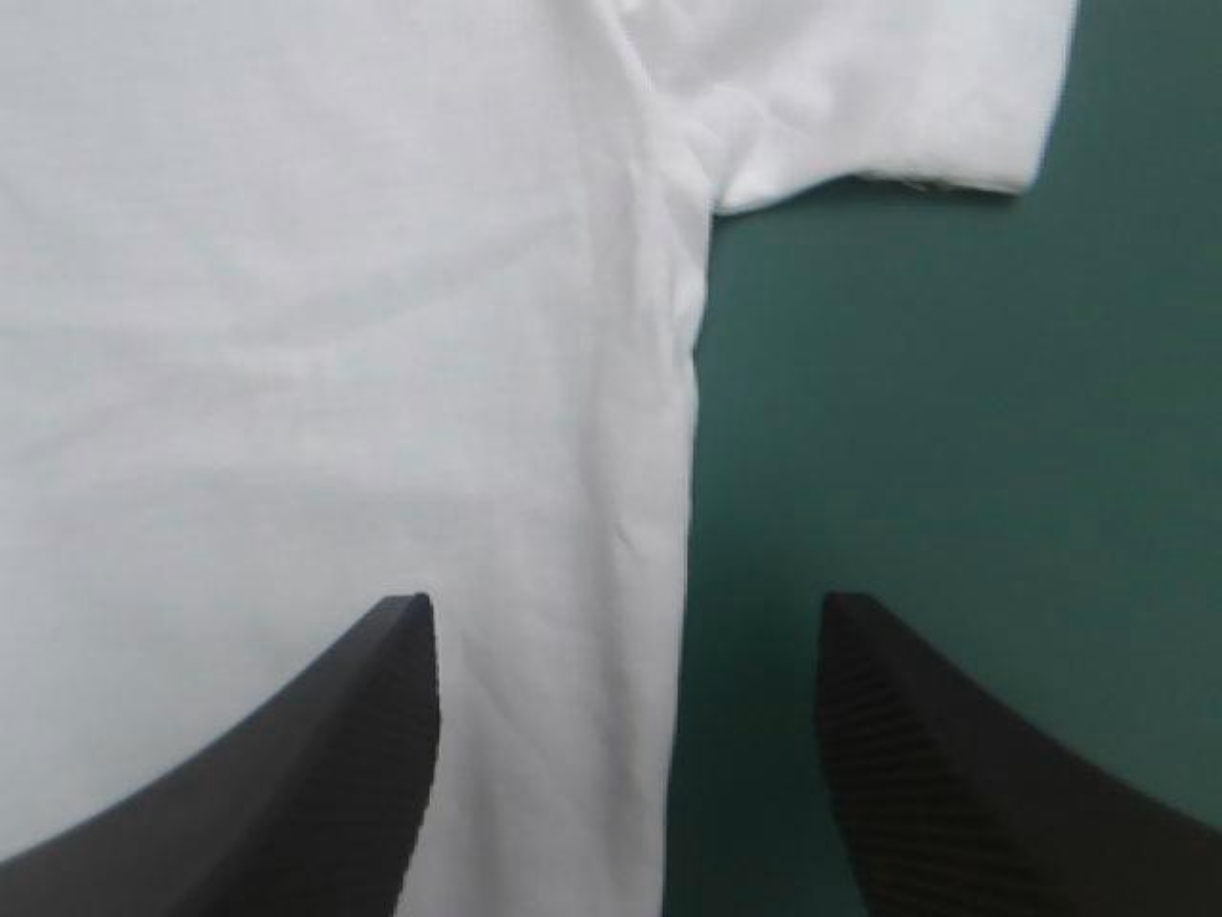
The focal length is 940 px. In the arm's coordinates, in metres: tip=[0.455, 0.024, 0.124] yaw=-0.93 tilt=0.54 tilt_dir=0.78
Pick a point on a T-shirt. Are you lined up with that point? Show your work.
T-shirt: at (354, 262)
Spot straight below the gripper: (634, 641)
Offset right in the image: about -0.054 m
Offset up in the image: about 0.068 m
Image right, in the arm's axes = (cos(yaw), sin(yaw)) = (cos(-0.93), sin(-0.93)) = (0.598, -0.802)
Image up, in the arm's axes = (-sin(yaw), cos(yaw)) = (0.802, 0.598)
Move = offset right * image right + offset up * image up = -0.054 * (0.598, -0.802) + 0.068 * (0.802, 0.598) = (0.022, 0.084) m
Goal = tip + move = (0.455, 0.024) + (0.022, 0.084) = (0.477, 0.108) m
Length of the move = sqrt(0.022^2 + 0.084^2) = 0.087 m
Lined up (within 0.02 m)? 0.087 >= 0.02, so no
